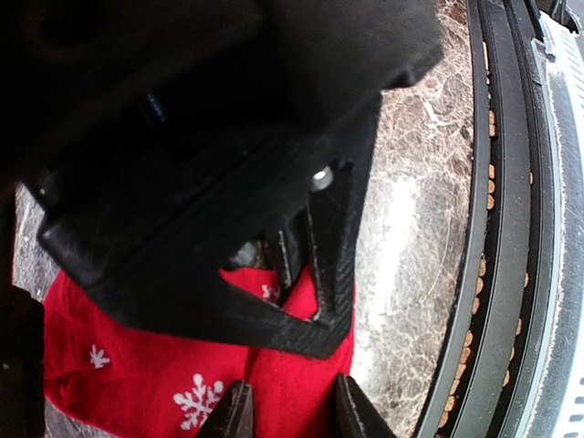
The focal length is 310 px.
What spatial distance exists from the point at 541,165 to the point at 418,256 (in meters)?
0.102

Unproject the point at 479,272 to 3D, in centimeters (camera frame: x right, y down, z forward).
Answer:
(8.7, 2.3, 12.0)

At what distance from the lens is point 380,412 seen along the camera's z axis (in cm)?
10.5

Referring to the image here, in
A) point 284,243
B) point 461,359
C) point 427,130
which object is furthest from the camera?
point 427,130

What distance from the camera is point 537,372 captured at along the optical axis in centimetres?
10.4

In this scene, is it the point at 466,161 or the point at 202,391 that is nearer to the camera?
the point at 202,391

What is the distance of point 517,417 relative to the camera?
0.327 feet

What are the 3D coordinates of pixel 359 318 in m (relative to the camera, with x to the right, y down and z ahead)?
(0.029, 0.038, 0.115)

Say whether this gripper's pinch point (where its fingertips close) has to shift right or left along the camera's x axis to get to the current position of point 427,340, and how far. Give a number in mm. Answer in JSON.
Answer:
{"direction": "right", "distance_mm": 56}

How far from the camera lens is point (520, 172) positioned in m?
0.133

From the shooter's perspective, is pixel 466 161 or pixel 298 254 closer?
pixel 298 254

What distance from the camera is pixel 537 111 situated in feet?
0.474

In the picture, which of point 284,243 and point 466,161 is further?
point 466,161

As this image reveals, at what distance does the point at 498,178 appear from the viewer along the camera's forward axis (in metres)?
0.132

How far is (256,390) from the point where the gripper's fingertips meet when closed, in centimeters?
1.2

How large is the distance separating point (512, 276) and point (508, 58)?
149 mm

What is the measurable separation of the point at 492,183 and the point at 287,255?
11.2 cm

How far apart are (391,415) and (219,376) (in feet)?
0.229

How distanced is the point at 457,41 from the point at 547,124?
78mm

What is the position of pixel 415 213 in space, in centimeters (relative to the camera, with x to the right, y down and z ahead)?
(5.6, -0.3, 12.6)

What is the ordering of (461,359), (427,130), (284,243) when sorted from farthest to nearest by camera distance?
(427,130) > (461,359) > (284,243)

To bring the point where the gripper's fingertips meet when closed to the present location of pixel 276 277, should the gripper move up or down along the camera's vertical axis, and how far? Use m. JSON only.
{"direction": "up", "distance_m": 0.031}

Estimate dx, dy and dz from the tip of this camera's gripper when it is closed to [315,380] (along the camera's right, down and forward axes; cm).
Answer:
(0.8, 0.0, 0.1)

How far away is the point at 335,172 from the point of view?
6.1 cm

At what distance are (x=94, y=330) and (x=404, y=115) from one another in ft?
0.550

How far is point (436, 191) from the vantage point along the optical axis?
0.129m

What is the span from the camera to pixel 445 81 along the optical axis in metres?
0.146
